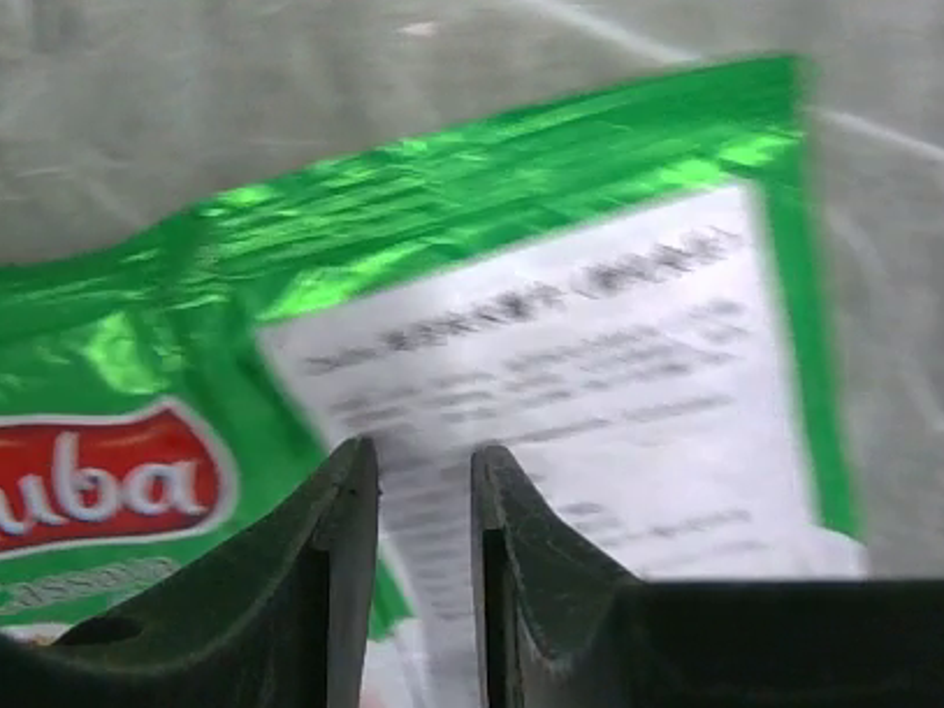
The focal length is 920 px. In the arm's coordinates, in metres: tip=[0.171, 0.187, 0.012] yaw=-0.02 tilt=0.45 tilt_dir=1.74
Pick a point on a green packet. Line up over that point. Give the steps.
Green packet: at (576, 279)
Spot straight below the gripper: (440, 445)
Error right in the picture ~ 0.020 m
Error up in the picture ~ 0.030 m
Picture right, in the arm's axes = (cos(yaw), sin(yaw)) = (cos(-0.02), sin(-0.02)) = (1.000, -0.020)
Picture up, in the arm's axes = (-sin(yaw), cos(yaw)) = (0.020, 1.000)
Move = error right * picture right + error up * picture up = 0.020 * (1.000, -0.020) + 0.030 * (0.020, 1.000) = (0.021, 0.030) m
Goal = tip + move = (0.171, 0.187) + (0.021, 0.030) = (0.192, 0.217) m
Length of the move = sqrt(0.021**2 + 0.030**2) = 0.037 m
Lined up to begin with (within 0.02 m)? 0.037 >= 0.02, so no
